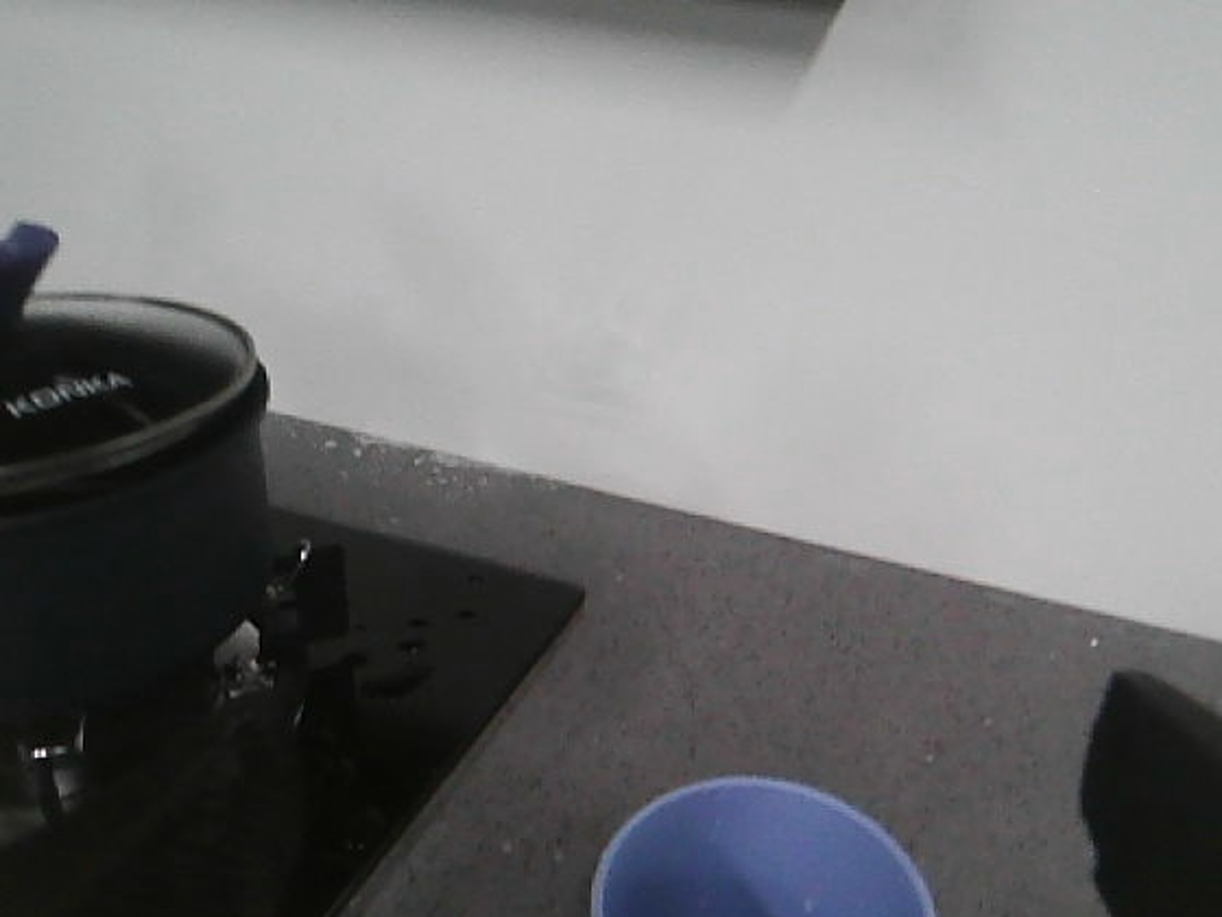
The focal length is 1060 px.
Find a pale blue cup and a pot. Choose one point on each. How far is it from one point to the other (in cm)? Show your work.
Pale blue cup: at (749, 894), depth ≈ 30.0 cm
Pot: at (134, 400), depth ≈ 35.3 cm
Difference across the image ≈ 24.4 cm
Depth difference = 35.3 - 30.0 = 5.3 cm
Straight-line distance = √(difference across the image² + depth difference²) = √(24.4² + 5.3²) = 25.0 cm
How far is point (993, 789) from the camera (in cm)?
44.8
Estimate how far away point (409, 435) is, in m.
0.664
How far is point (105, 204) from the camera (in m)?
0.651
